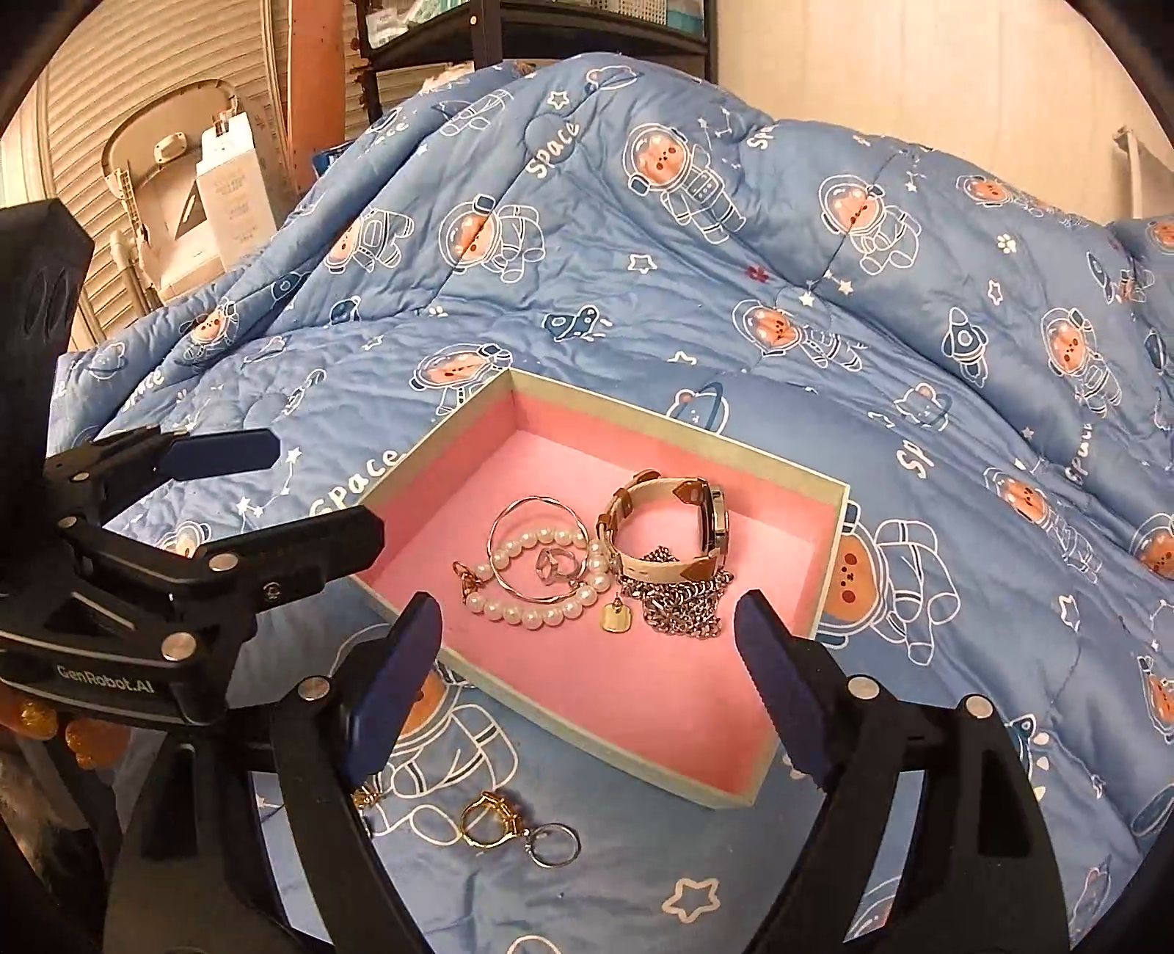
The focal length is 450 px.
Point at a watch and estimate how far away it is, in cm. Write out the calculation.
Position in the image: (646, 488)
Opposite edges: (598, 517), (728, 539)
Apparent size = √((728 − 598)² + (539 − 517)²) = 132 px
Actual size ≈ 6.1 cm
Depth = focal length × actual size / apparent size = 450 × 6.1 / 132 = 20.8 cm
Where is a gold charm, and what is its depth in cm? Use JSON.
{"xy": [617, 617], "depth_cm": 20.1}
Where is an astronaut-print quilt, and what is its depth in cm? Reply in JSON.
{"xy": [845, 303], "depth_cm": 34.3}
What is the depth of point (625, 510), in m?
0.226
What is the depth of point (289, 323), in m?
0.416
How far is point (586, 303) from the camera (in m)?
0.390
